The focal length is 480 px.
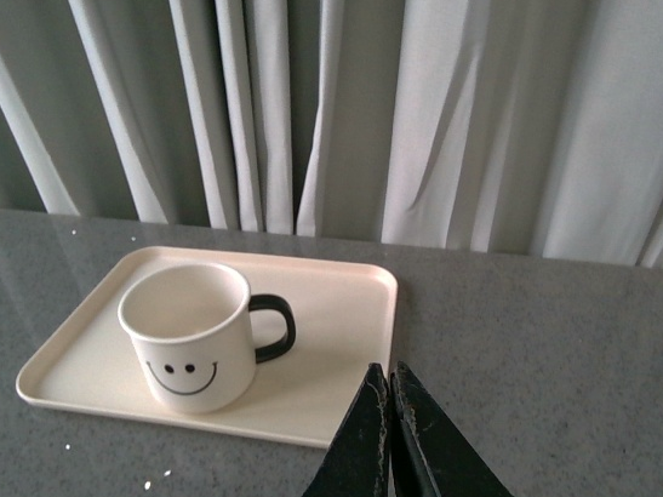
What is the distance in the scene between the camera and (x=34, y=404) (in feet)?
1.26

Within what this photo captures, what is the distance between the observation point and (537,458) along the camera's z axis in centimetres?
33.9

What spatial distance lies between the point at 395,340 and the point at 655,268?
328mm

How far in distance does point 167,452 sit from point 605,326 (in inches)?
16.10

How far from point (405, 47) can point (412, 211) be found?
0.18 metres

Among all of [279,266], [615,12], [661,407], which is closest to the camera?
[661,407]

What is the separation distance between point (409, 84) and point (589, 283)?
290 millimetres

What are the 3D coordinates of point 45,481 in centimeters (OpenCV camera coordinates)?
(-20.1, 16.4, 33.7)

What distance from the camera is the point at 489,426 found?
36.4 centimetres

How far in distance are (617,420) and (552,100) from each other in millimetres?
302

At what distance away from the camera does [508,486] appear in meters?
0.32

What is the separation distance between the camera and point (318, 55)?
19.05 inches

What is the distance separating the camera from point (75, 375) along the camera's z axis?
41.9 centimetres

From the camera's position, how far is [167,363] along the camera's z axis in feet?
1.11

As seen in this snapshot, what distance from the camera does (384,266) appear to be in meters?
0.55

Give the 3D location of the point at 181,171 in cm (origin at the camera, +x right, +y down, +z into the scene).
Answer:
(-19.1, -9.8, 62.5)

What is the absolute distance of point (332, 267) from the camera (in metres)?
0.54

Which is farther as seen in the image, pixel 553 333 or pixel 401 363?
pixel 553 333

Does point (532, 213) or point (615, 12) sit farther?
point (532, 213)

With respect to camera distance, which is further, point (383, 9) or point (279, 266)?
point (279, 266)

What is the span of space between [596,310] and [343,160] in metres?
0.31

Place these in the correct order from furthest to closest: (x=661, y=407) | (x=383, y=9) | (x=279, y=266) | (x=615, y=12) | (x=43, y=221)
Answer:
(x=43, y=221) > (x=279, y=266) > (x=383, y=9) > (x=615, y=12) > (x=661, y=407)

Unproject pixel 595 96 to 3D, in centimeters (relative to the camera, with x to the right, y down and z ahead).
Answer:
(24.6, -14.1, 44.3)
